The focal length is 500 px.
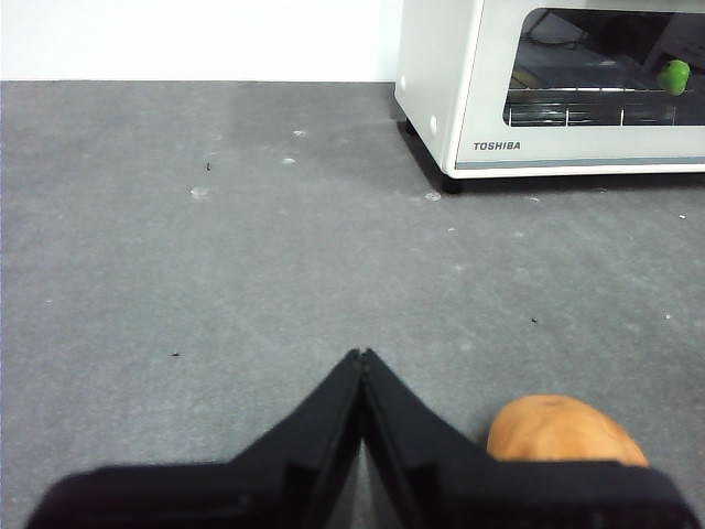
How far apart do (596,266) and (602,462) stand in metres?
0.36

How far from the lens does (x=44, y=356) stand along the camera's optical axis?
27.9 cm

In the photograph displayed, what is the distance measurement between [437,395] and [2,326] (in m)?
0.26

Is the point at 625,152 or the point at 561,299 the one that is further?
the point at 625,152

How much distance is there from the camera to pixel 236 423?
0.821ft

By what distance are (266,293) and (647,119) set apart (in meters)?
0.35

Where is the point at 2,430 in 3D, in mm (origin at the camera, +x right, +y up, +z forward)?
(-172, -79, 240)

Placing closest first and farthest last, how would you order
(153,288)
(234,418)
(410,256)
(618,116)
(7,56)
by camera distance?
(234,418), (153,288), (410,256), (618,116), (7,56)

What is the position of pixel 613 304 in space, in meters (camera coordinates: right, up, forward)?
(0.172, -0.027, 0.343)

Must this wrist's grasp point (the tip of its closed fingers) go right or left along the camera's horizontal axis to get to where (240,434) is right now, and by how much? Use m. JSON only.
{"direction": "left", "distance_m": 0.060}

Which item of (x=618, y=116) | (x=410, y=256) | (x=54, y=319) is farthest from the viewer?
(x=618, y=116)

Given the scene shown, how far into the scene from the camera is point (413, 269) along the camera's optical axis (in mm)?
363

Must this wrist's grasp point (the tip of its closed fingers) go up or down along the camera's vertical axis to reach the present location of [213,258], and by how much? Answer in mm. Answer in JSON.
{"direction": "up", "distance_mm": 35}

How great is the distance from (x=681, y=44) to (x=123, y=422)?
18.67 inches

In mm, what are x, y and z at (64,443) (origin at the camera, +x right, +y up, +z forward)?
(-140, -84, 237)

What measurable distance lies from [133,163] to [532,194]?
1.235 feet

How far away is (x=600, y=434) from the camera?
0.610ft

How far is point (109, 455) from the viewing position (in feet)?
0.77

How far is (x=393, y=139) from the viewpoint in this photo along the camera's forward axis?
22.18 inches

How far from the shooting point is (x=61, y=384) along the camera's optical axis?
0.867 ft

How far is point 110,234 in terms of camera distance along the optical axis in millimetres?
378

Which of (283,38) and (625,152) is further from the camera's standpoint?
(283,38)

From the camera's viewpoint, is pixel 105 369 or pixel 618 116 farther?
pixel 618 116

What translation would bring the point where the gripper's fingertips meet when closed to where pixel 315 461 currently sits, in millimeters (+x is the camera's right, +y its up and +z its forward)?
(-8, -1, -45)

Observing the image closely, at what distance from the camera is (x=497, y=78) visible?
0.38 metres

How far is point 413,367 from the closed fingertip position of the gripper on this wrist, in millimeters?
169

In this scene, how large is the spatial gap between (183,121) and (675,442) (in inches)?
21.29
